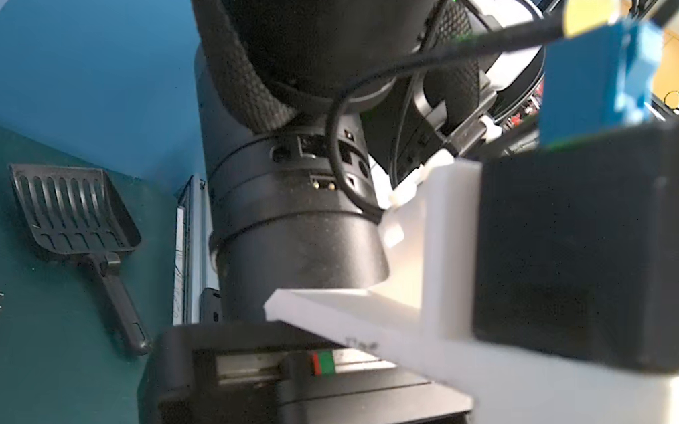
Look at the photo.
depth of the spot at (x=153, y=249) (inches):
21.0
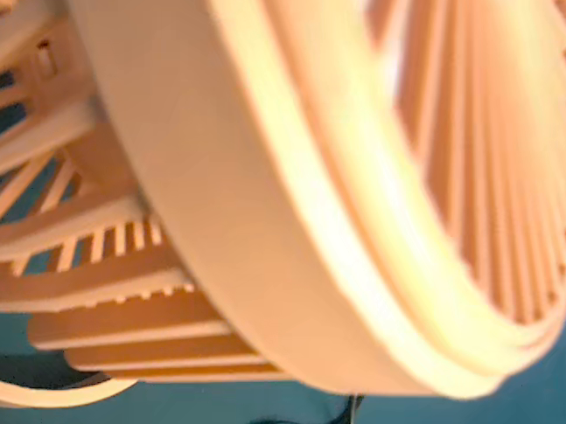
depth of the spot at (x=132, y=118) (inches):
2.1
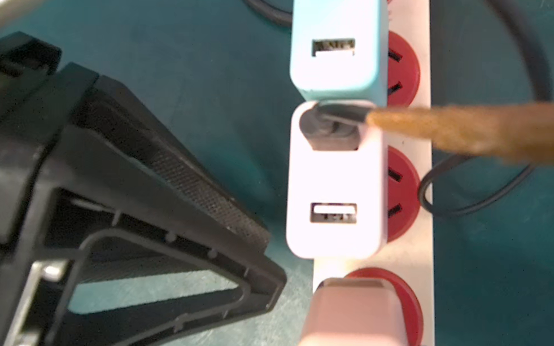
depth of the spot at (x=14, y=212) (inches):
3.7
